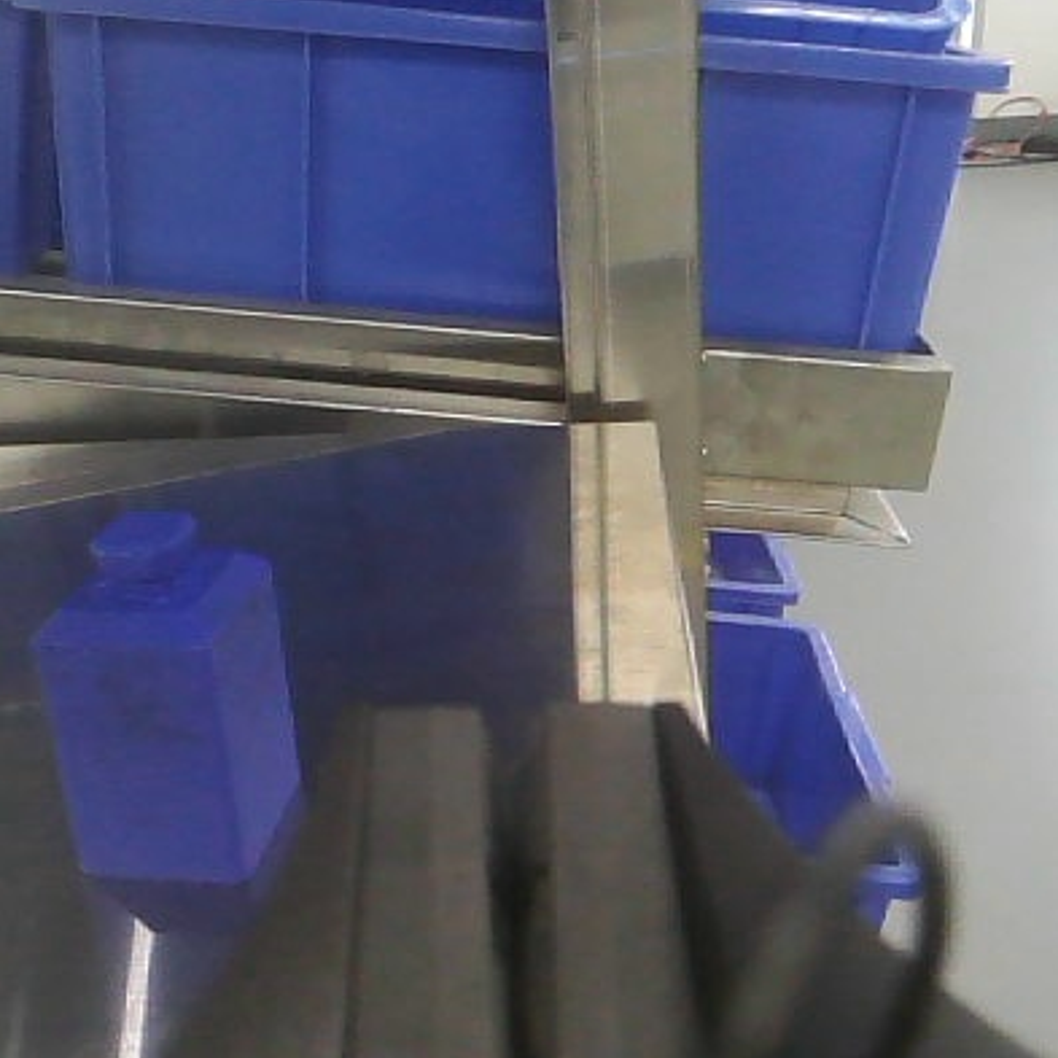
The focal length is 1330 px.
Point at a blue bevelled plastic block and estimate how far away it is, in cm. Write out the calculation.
Location: (165, 666)
Endpoints: (139, 512), (192, 882)
Span in the image = √((192 - 139)² + (882 - 512)²) = 374 px
True span ≈ 9.3 cm
Depth = focal length · true span / span in the image = 1330 · 9.3 / 374 = 33.1 cm
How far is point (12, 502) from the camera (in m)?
0.56
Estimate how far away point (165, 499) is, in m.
0.56
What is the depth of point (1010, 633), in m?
1.79
